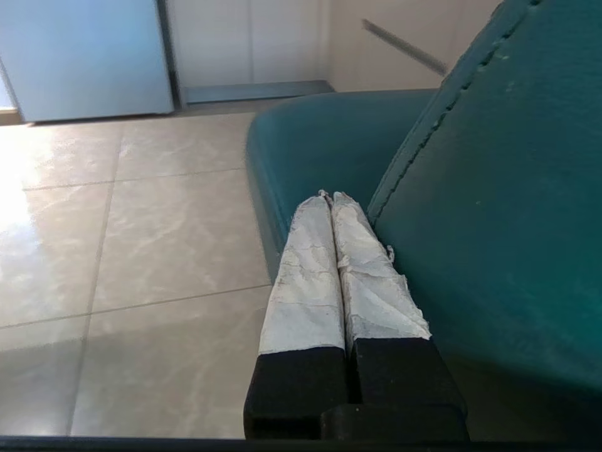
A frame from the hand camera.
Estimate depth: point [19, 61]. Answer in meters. ~1.517 meters
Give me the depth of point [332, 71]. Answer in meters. ~1.592 meters
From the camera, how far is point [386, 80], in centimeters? ~120.9 centimeters
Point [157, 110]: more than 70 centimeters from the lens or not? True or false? True
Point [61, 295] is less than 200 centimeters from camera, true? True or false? True
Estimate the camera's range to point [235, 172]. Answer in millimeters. ~1478 millimeters
